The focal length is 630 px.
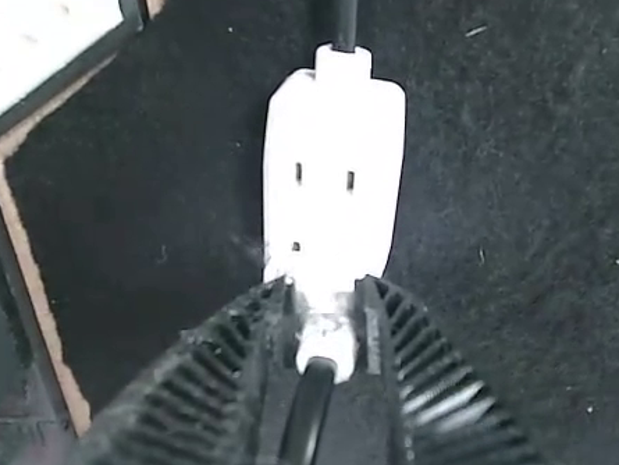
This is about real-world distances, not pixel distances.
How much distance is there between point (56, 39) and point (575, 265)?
0.13 meters

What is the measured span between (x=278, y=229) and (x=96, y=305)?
2.72 inches

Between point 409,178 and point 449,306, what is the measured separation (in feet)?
0.13

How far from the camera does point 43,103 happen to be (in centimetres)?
15.3

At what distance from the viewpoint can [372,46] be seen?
0.14 meters

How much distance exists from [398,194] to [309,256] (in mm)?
30

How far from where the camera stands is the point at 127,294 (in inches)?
7.05

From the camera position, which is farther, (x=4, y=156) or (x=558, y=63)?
(x=4, y=156)

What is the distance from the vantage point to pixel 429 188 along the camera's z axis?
15.4 cm

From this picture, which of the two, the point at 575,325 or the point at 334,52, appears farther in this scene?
the point at 575,325

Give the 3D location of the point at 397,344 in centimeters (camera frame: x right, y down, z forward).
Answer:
(1.5, 2.0, 11.0)

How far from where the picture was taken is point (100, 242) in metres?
0.17

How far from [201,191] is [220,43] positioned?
3.8 cm

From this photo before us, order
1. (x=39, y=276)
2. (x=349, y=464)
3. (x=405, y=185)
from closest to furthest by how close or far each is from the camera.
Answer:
(x=405, y=185) < (x=39, y=276) < (x=349, y=464)

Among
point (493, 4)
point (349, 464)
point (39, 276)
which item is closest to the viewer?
point (493, 4)

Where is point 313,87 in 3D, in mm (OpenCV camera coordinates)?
(1, -31, 133)

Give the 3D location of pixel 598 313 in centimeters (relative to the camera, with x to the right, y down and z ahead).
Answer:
(7.8, 2.2, 16.7)

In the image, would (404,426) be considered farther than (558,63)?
No

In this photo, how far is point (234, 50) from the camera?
14.2 centimetres

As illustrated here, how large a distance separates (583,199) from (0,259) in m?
0.15

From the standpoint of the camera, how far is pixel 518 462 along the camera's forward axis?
0.276ft

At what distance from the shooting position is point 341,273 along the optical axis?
14.1cm

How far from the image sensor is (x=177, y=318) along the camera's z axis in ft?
0.60
